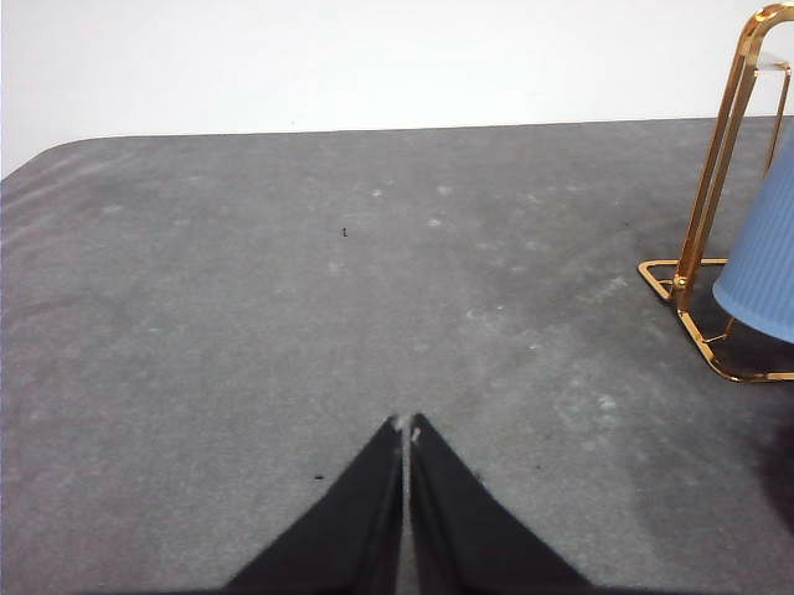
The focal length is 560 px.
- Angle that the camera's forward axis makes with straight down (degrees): 57
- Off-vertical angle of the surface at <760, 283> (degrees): 10
